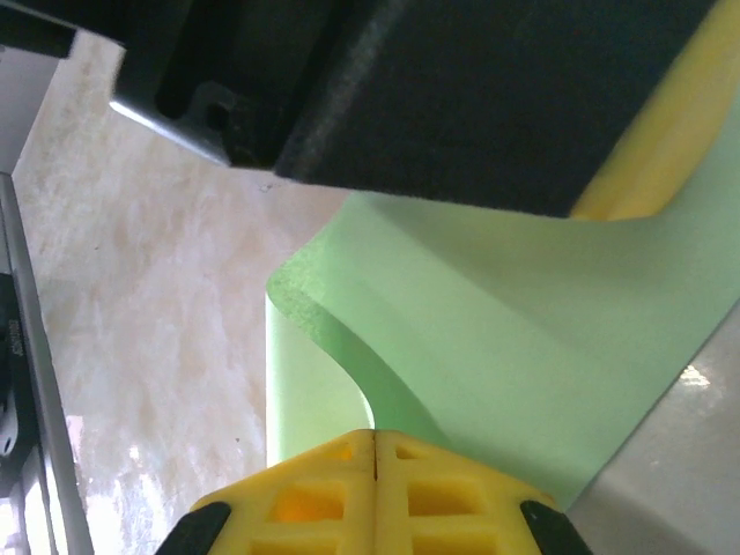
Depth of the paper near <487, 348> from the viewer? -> 10.4 cm
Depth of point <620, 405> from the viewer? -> 8.5 cm
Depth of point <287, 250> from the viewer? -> 15.8 cm
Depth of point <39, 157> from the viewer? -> 42.2 cm
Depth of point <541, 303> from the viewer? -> 9.8 cm
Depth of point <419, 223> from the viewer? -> 12.4 cm
